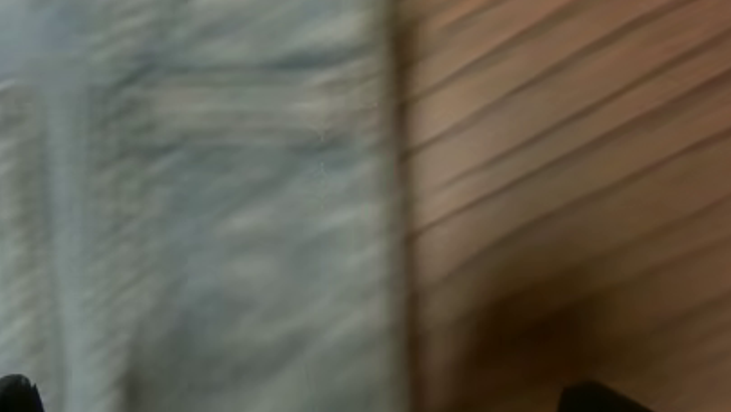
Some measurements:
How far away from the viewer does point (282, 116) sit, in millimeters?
155
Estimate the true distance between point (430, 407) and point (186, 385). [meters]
0.064
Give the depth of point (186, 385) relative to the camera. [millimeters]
153
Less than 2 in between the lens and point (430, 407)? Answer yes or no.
No
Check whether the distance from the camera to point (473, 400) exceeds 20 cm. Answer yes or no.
No
